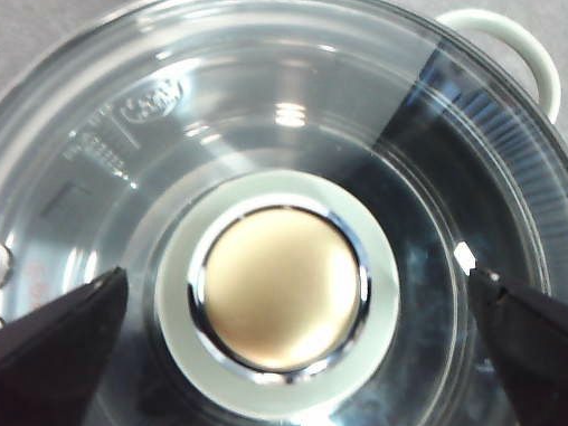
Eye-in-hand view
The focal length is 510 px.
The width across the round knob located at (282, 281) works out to 0.04 metres.
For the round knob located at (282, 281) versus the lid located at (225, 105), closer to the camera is the round knob.
